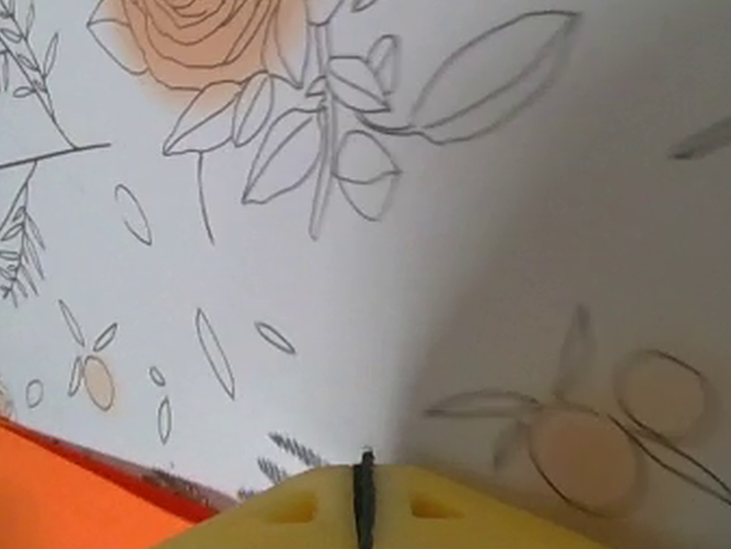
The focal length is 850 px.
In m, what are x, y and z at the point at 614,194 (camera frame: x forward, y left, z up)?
(0.073, -0.022, 0.007)

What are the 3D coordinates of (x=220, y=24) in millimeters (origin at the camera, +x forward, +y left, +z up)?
(103, 18, 31)

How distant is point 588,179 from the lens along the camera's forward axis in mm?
74

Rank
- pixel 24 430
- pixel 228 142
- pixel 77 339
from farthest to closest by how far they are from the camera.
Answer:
pixel 24 430, pixel 77 339, pixel 228 142

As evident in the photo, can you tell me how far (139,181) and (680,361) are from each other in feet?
0.26

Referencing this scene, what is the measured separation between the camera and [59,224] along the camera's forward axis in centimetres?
14.1

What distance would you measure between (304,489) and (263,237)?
0.110ft

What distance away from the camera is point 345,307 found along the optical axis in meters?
0.10

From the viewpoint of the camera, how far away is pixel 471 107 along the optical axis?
0.08 meters

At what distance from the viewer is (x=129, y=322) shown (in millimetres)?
132

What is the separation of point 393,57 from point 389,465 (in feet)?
0.14

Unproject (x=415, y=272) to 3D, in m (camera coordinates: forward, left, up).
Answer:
(0.090, -0.005, 0.000)

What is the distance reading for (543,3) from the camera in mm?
73

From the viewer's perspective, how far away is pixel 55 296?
0.484ft

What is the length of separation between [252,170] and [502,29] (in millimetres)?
40

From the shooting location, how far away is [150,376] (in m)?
0.13

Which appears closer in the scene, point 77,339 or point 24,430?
point 77,339

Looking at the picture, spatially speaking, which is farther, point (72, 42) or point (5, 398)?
point (5, 398)

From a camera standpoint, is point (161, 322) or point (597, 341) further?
point (161, 322)

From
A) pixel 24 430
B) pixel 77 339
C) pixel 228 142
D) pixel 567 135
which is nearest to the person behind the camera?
pixel 567 135

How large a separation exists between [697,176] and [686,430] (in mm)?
22

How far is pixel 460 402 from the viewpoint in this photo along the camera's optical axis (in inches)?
3.56

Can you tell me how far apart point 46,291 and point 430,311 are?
8.6 centimetres
